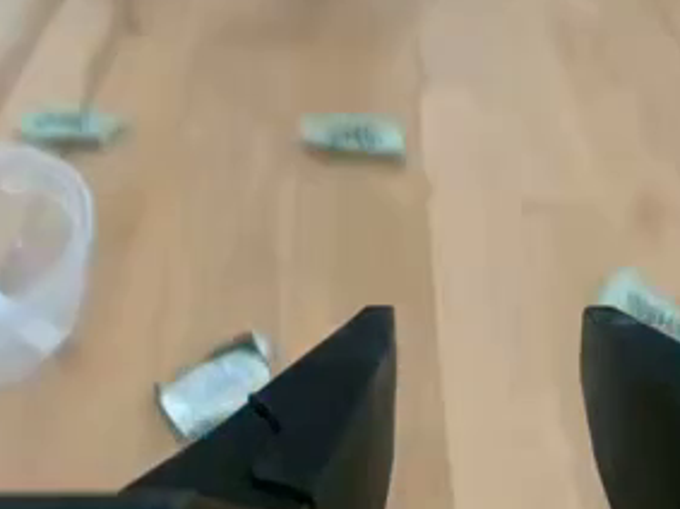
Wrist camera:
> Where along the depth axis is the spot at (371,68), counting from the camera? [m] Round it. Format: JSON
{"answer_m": 0.48}
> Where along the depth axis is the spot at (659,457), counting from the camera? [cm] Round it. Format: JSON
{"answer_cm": 8}
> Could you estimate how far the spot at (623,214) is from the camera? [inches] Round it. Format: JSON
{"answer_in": 15}
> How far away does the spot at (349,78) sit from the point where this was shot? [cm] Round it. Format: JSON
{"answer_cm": 47}
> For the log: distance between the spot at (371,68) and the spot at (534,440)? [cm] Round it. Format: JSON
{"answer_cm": 26}
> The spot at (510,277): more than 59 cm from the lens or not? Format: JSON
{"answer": false}
